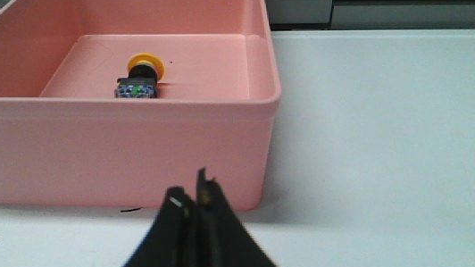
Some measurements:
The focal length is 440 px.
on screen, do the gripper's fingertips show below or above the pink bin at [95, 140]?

below

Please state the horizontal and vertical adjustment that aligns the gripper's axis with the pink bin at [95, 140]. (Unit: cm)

left by 6.2cm, down by 5.3cm

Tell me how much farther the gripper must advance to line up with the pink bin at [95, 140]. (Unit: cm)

15.6cm

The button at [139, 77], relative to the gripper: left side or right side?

left

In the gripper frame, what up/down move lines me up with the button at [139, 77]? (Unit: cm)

down by 5.9cm

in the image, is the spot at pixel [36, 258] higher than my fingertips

no

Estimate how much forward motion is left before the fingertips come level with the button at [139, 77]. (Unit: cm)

30.7cm

